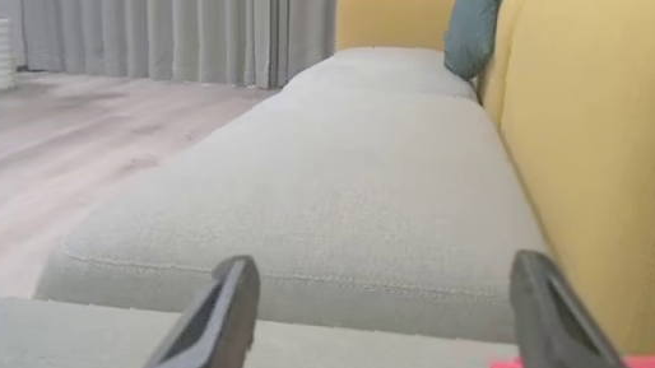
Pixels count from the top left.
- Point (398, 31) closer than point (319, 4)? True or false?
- true
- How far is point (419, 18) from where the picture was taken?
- 277 cm
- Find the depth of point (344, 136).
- 103 cm
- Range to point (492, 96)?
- 168 cm
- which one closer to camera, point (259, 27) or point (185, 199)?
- point (185, 199)
